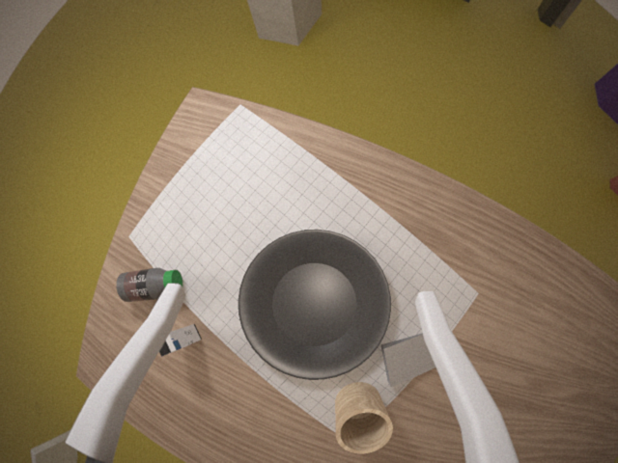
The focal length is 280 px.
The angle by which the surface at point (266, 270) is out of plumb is 67°.
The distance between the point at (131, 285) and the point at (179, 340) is 10.3 centimetres.
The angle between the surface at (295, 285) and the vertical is 90°.
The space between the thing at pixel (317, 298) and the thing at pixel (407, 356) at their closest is 0.7 centimetres.
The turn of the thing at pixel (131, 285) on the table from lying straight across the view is 9°.
